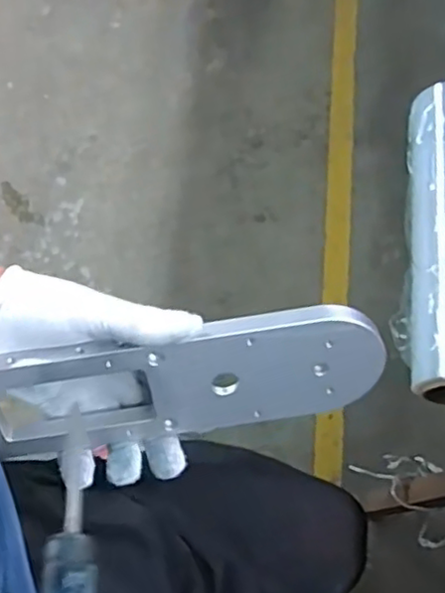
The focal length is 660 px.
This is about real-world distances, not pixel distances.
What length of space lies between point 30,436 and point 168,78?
83.9 centimetres

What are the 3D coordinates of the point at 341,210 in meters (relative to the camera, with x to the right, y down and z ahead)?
(0.187, -0.136, 1.077)

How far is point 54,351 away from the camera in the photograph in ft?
1.292

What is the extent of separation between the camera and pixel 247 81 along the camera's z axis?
1.141 metres

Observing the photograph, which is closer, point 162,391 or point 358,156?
point 162,391

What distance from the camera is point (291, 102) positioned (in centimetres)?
113.1

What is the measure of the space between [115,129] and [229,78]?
21.4cm

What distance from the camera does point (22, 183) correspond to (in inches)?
41.81

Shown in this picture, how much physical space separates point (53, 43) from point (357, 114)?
0.531 m

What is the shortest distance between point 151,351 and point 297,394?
0.100 m

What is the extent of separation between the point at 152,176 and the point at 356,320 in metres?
0.730

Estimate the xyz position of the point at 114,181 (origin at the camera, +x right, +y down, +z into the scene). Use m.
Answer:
(-0.173, -0.183, 1.063)

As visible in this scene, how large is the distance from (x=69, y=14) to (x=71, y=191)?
0.340 metres

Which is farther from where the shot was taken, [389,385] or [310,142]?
[310,142]

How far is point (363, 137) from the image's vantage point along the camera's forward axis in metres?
1.131

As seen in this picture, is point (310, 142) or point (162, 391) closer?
point (162, 391)

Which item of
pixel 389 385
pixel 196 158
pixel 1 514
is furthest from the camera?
pixel 196 158

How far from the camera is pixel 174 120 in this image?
110.2cm

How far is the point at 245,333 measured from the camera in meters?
0.390

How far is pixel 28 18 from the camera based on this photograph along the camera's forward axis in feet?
3.810

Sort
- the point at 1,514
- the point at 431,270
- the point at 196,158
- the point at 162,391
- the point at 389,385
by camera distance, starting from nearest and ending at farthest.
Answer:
the point at 1,514, the point at 162,391, the point at 431,270, the point at 389,385, the point at 196,158

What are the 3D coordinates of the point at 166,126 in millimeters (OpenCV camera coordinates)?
(-92, -276, 1094)

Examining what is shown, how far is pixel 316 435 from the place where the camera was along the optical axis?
3.162ft
